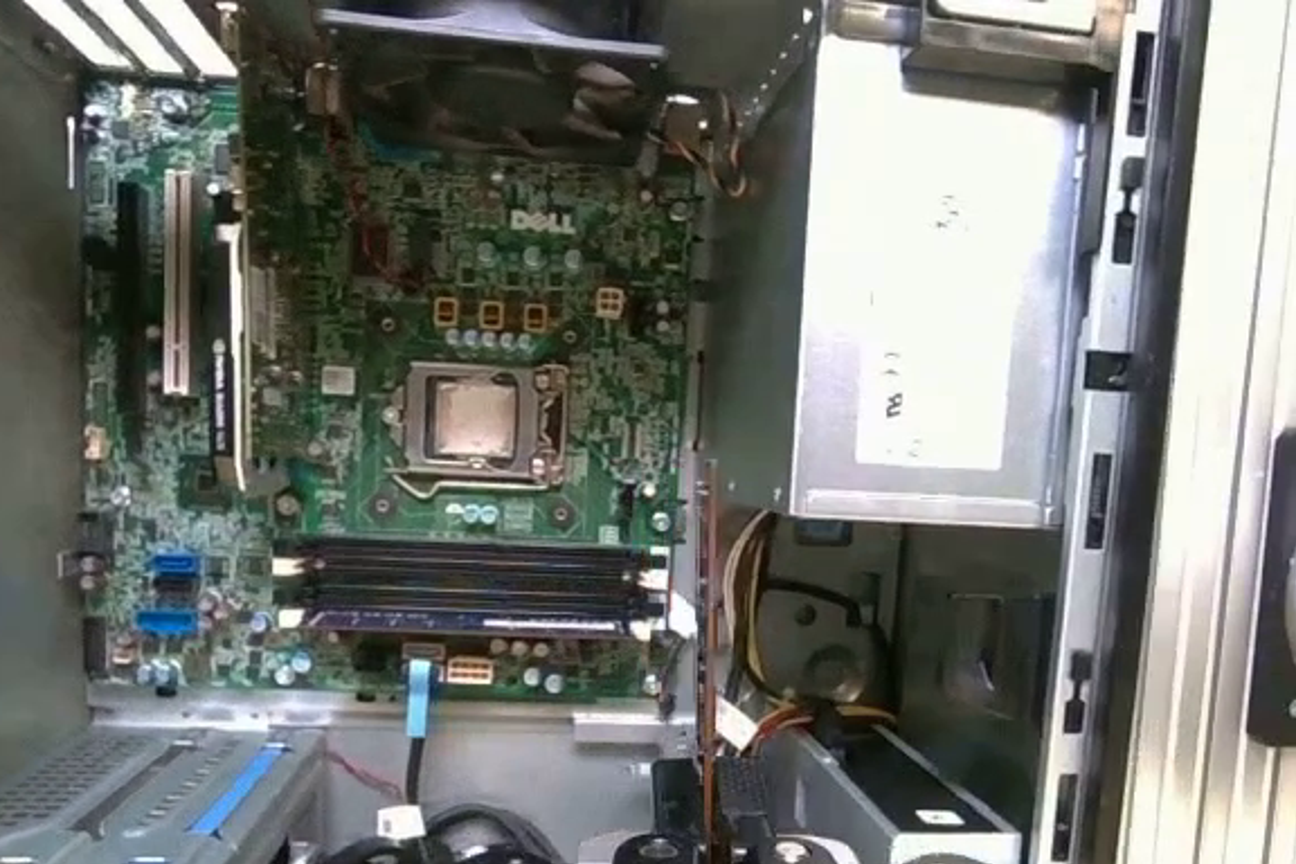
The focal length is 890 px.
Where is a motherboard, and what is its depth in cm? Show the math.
Location: (390, 370)
Opposite edges: (86, 375), (684, 396)
Size in pixels = sqrt((684 - 86)^2 + (396 - 375)^2) = 598 px
True size ≈ 24.5 cm
Distance from the camera = focal length * true size / size in pixels = 890 * 24.5 / 598 = 36.5 cm
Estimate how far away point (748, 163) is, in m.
0.31
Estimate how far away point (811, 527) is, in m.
0.40
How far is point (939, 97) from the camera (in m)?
0.24
